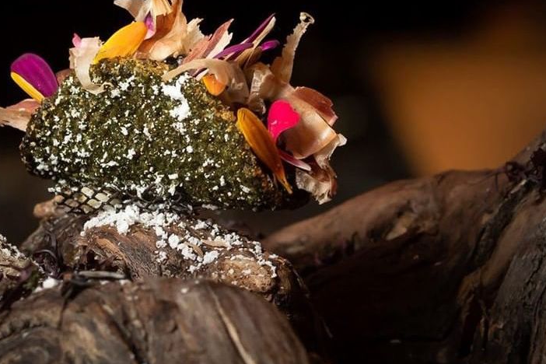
Looking at this photo, is pixel <523, 170> or the flower garnish cluster farther from where the picture was taken?
Answer: Pixel <523, 170>.
Let me know the depth of the green herb-crusted food at pixel <176, 114>.
Answer: ~29.1 centimeters.
Pixel <421, 246> or pixel <172, 106>, which one's closer?
Answer: Pixel <172, 106>.
